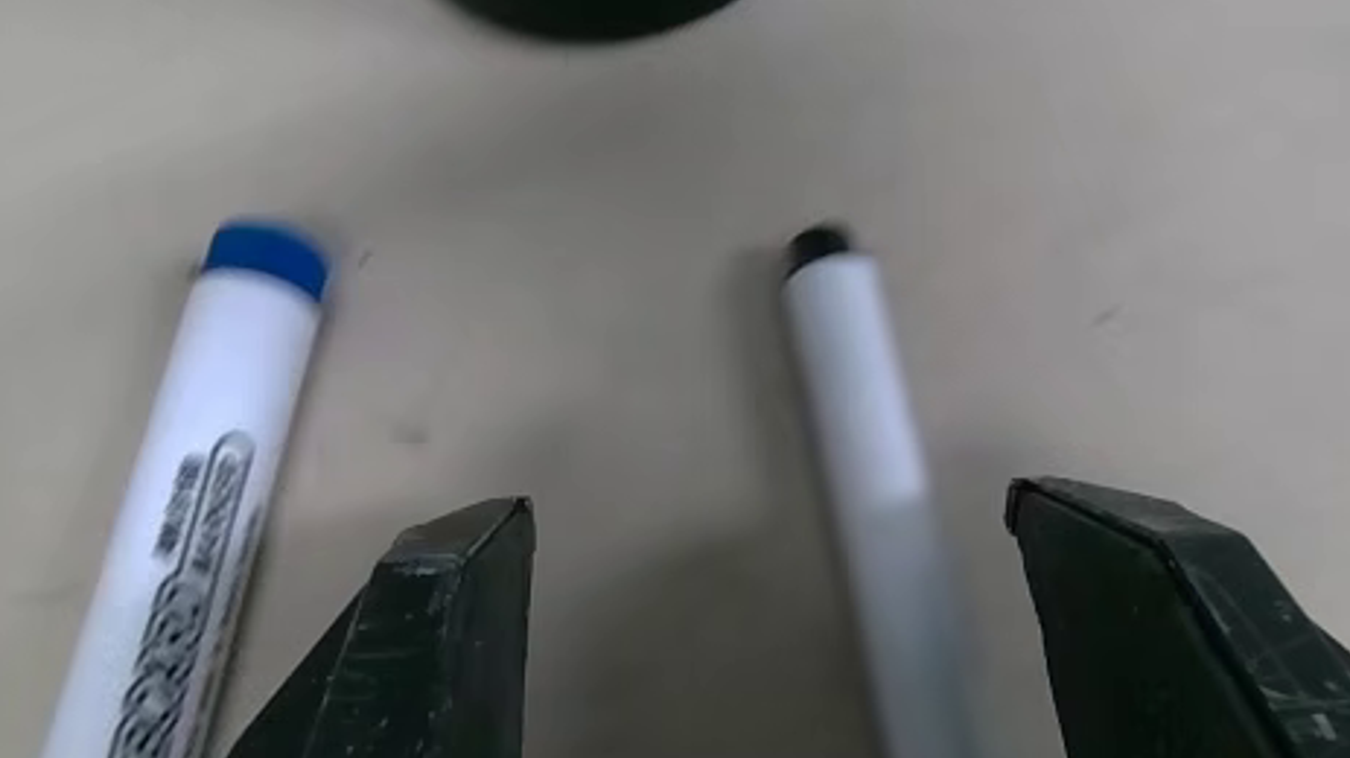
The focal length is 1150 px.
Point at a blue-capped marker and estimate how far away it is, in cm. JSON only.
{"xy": [141, 622], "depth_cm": 11.9}
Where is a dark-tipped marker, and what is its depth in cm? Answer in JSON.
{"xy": [896, 575], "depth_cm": 11.7}
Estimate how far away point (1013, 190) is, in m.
0.138
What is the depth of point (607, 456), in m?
0.130
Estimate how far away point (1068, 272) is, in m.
0.133
